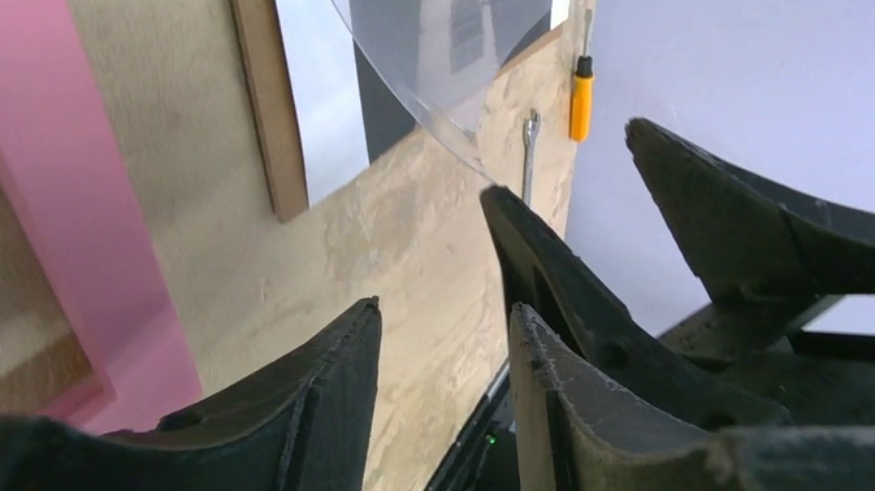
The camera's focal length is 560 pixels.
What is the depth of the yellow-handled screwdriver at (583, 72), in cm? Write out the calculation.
Physical size ≈ 12.4 cm
Opposite edges: (578, 141), (589, 9)
Size in pixels = sqrt((589 - 578)^2 + (141 - 9)^2) = 132 px
Depth = focal length * physical size / size in pixels = 560 * 12.4 / 132 = 52.6 cm
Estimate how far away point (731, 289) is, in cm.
21.1
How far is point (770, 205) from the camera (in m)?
0.178
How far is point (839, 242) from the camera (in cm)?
16.4
